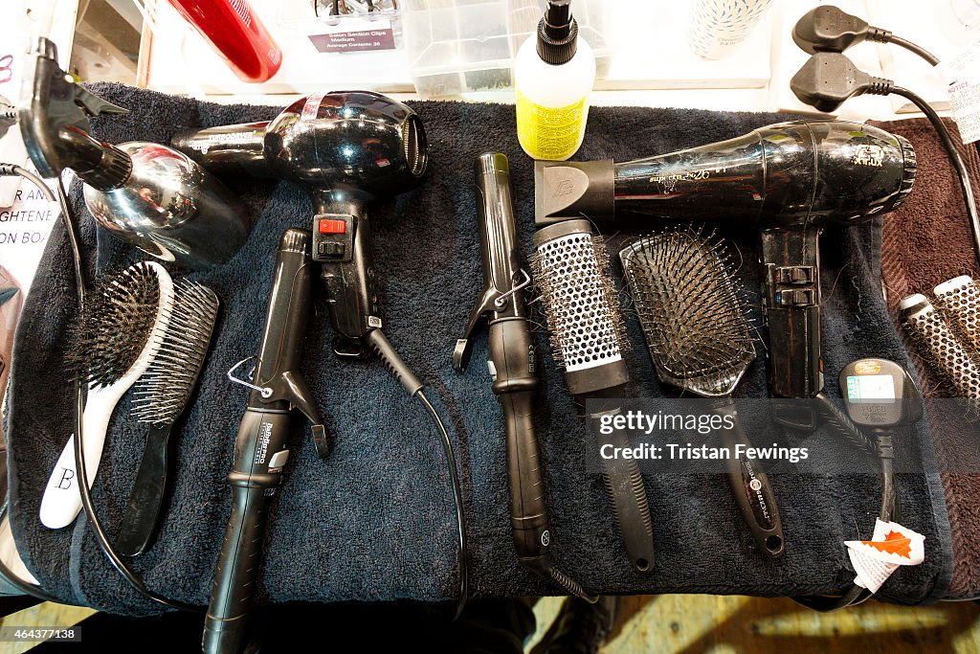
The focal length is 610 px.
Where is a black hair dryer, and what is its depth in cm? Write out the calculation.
Location: (762, 197)
Endpoints: (535, 168), (897, 206)
Size in pixels = sqrt((897 - 535)**2 + (206 - 168)**2) = 364 px
True size ~ 26.0 cm
Distance from the camera = focal length * true size / size in pixels = 610 * 26.0 / 364 = 43.6 cm
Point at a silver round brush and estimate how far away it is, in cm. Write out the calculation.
Location: (593, 356)
Endpoints: (561, 223), (646, 571)
Size in pixels = sqrt((646 - 561)**2 + (571 - 223)**2) = 358 px
True size ~ 24.7 cm
Distance from the camera = focal length * true size / size in pixels = 610 * 24.7 / 358 = 42.1 cm
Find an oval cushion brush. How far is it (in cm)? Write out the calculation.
Location: (701, 349)
Endpoints: (663, 234), (775, 554)
Size in pixels = sqrt((775 - 663)**2 + (554 - 234)**2) = 339 px
True size ~ 24.6 cm
Distance from the camera = focal length * true size / size in pixels = 610 * 24.6 / 339 = 44.3 cm
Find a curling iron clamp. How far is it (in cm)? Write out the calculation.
Location: (512, 364)
Endpoints: (484, 156), (543, 575)
Size in pixels = sqrt((543 - 484)**2 + (575 - 156)**2) = 423 px
True size ~ 29.1 cm
Distance from the camera = focal length * true size / size in pixels = 610 * 29.1 / 423 = 42.0 cm
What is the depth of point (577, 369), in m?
0.410
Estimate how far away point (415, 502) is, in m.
0.445
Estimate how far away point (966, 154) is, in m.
0.496
